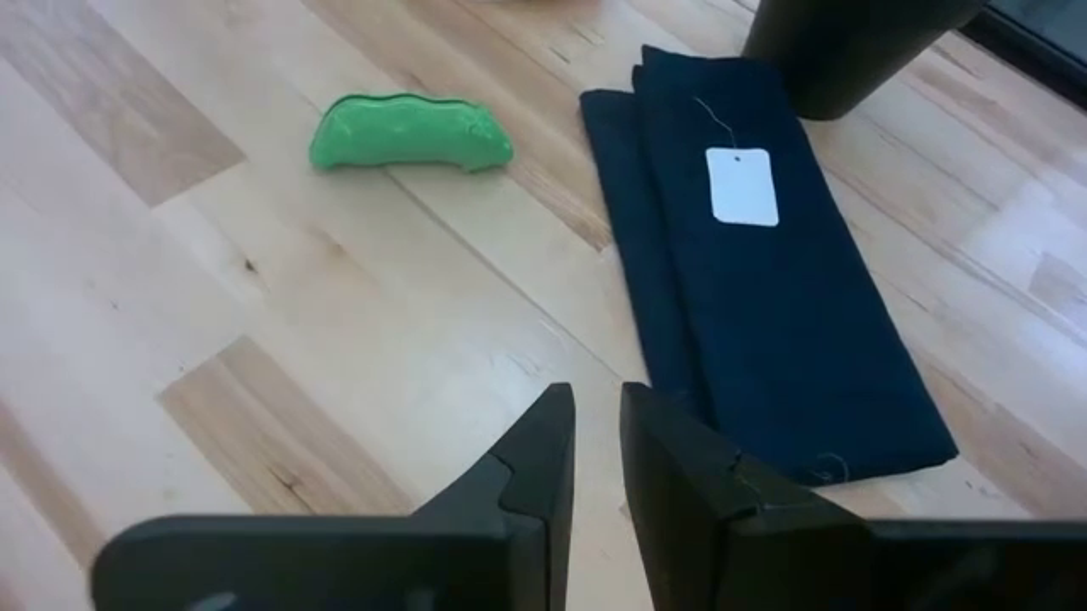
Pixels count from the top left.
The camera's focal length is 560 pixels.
Comparing the lumpy green toy pea pod with the dark blue cloth at (775, 350), is it an error to call the lumpy green toy pea pod the larger one? yes
Which would more easily pass through a narrow gap, the dark blue cloth at (775, 350) or the lumpy green toy pea pod? the lumpy green toy pea pod
